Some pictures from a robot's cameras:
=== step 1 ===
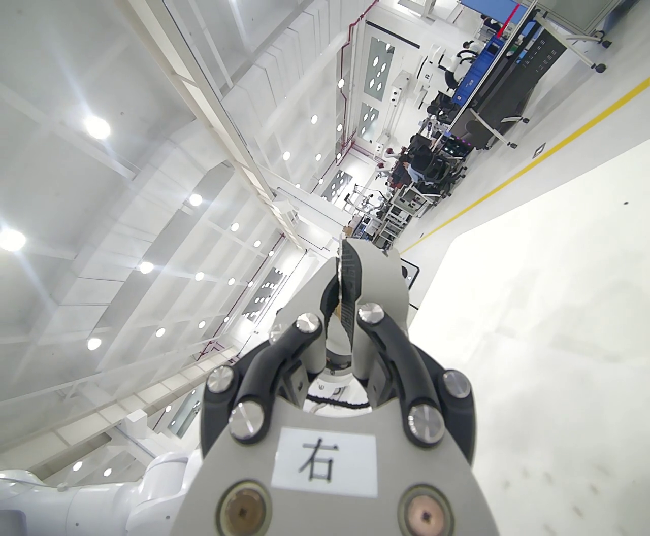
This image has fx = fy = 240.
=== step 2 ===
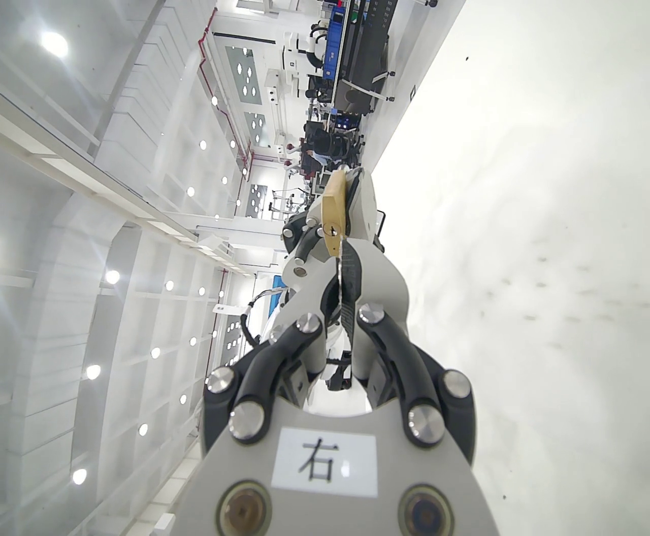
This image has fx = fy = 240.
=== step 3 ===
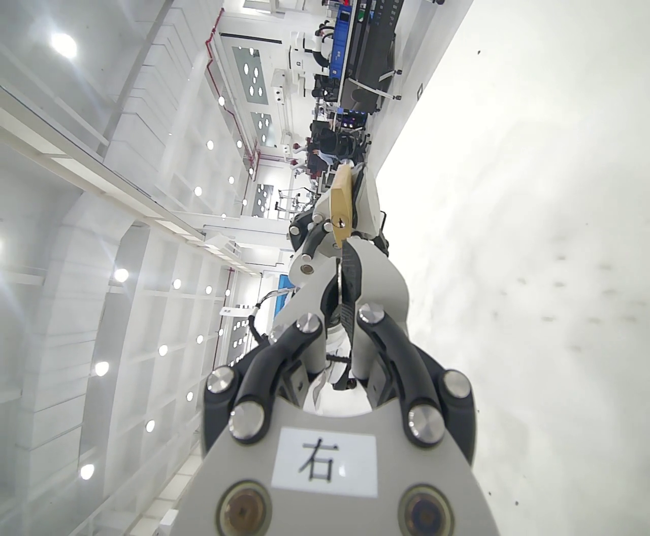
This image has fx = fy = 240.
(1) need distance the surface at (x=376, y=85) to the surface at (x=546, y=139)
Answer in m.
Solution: 3.150 meters.
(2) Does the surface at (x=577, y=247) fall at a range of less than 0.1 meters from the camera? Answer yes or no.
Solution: No.
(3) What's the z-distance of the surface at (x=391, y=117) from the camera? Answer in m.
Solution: 3.000 meters.
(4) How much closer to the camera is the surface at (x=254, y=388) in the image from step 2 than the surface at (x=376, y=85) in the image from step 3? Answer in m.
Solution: 2.661 meters.
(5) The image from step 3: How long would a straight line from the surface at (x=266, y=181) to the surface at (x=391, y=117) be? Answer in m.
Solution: 4.304 meters.
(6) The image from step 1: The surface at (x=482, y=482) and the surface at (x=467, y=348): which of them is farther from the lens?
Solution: The surface at (x=467, y=348).
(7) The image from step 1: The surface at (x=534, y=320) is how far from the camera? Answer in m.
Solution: 0.254 meters.
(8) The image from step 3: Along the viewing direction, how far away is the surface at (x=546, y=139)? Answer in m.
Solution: 0.170 meters.
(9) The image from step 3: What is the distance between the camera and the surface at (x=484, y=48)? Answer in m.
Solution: 0.242 meters.
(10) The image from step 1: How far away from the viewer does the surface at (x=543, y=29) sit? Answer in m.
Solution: 1.637 meters.
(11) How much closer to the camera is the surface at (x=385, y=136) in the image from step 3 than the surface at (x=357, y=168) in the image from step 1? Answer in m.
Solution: 3.324 meters.
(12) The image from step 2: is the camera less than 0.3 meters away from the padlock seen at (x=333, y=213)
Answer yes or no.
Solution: Yes.
